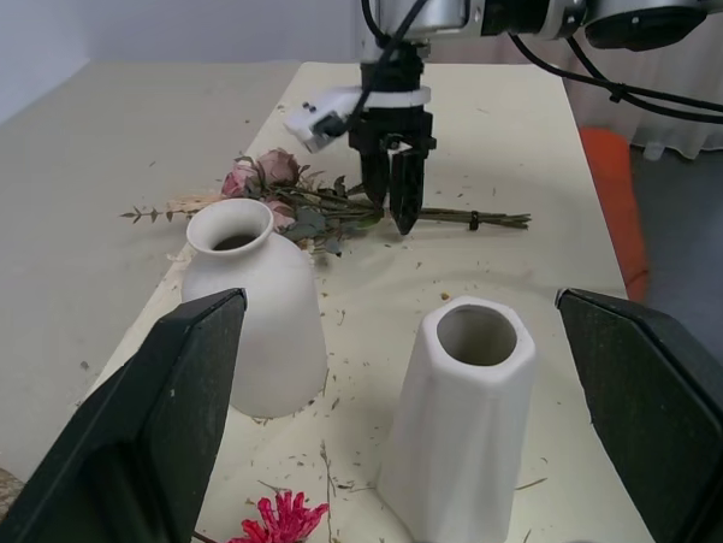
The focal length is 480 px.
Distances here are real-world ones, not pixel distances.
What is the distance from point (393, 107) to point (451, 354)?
22.5 cm

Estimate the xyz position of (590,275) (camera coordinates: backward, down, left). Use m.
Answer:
(-0.381, 0.003, -0.184)

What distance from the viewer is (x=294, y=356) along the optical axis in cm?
27.5

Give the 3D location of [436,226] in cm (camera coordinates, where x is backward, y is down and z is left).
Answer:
(-43.5, -4.1, -6.8)

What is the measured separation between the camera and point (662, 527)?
71 mm

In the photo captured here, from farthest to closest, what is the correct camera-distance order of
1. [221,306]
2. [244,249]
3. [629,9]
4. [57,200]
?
[57,200]
[629,9]
[244,249]
[221,306]

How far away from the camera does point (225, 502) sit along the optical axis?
270 millimetres

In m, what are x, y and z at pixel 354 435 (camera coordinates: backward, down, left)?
(-0.295, 0.103, 0.005)

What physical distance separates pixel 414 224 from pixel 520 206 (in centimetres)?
10.4

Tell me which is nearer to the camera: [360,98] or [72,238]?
[360,98]

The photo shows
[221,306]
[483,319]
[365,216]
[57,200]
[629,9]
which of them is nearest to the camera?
[221,306]

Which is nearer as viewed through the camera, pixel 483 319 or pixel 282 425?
pixel 483 319

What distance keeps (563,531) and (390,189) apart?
10.24 inches

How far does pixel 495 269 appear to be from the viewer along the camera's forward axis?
1.289 ft

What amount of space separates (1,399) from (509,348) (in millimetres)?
350

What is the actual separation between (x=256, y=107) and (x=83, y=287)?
1.134 feet

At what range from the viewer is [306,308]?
0.883 ft

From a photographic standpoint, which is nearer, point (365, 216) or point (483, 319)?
point (483, 319)

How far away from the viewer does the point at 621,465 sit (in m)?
0.081

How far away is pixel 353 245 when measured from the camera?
42.4 centimetres

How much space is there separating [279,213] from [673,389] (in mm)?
341

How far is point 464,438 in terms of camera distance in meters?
0.181

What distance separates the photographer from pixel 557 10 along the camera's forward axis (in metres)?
0.308
